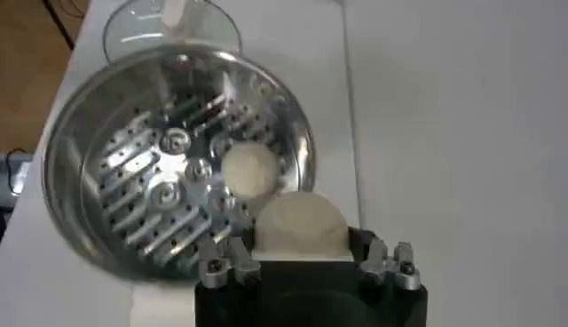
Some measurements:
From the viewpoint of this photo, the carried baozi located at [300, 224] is 19 centimetres away.
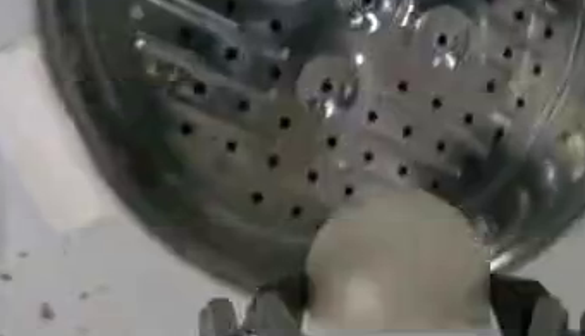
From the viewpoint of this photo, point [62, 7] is 24 centimetres away.
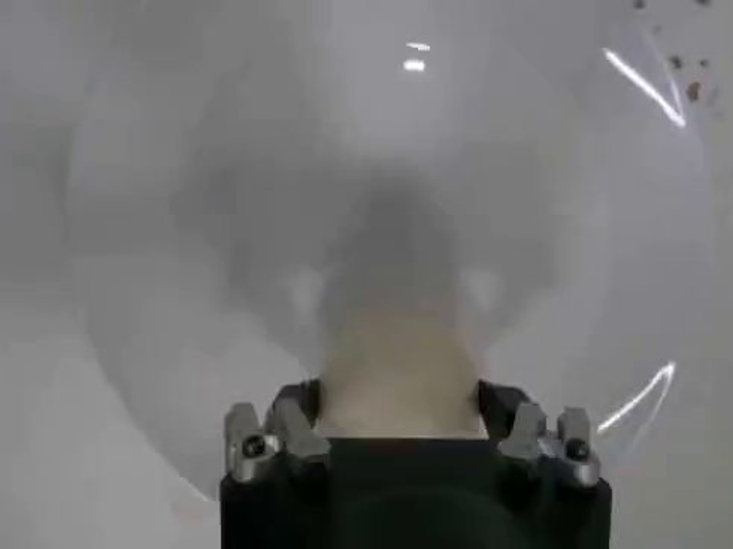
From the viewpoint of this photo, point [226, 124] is 24 centimetres away.
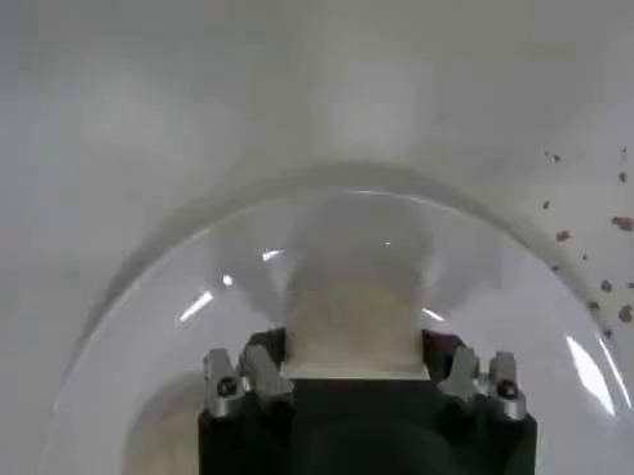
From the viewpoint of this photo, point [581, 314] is 24 centimetres away.
